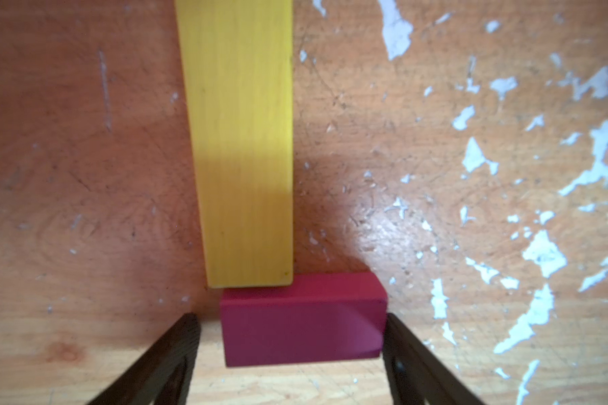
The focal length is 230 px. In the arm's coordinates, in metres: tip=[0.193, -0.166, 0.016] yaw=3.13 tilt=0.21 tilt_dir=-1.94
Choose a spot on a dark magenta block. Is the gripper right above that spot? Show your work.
Dark magenta block: at (301, 321)
Where the gripper would land: (287, 324)
Offset right in the picture ≈ 0.004 m
Offset up in the picture ≈ 0.013 m
Picture right, in the arm's axes = (cos(yaw), sin(yaw)) = (cos(3.13), sin(3.13)) = (-1.000, 0.012)
Picture up, in the arm's axes = (-sin(yaw), cos(yaw)) = (-0.012, -1.000)
Move = offset right × picture right + offset up × picture up = 0.004 × (-1.000, 0.012) + 0.013 × (-0.012, -1.000) = (-0.004, -0.013) m
New position = tip + move = (0.193, -0.166) + (-0.004, -0.013) = (0.189, -0.179) m
Distance to move = √((-0.004)² + (-0.013)²) = 0.014 m
Lined up (within 0.02 m)? 0.014 < 0.02, so yes
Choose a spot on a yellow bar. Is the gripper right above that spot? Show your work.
Yellow bar: at (244, 140)
Where the gripper would land: (287, 324)
Offset right in the picture ≈ -0.013 m
Offset up in the picture ≈ 0.071 m
Picture right, in the arm's axes = (cos(yaw), sin(yaw)) = (cos(3.13), sin(3.13)) = (-1.000, 0.012)
Picture up, in the arm's axes = (-sin(yaw), cos(yaw)) = (-0.012, -1.000)
Move = offset right × picture right + offset up × picture up = -0.013 × (-1.000, 0.012) + 0.071 × (-0.012, -1.000) = (0.012, -0.071) m
New position = tip + move = (0.193, -0.166) + (0.012, -0.071) = (0.205, -0.237) m
Distance to move = √(0.012² + (-0.071)²) = 0.072 m
Lined up (within 0.02 m)? 0.072 ≥ 0.02, so no
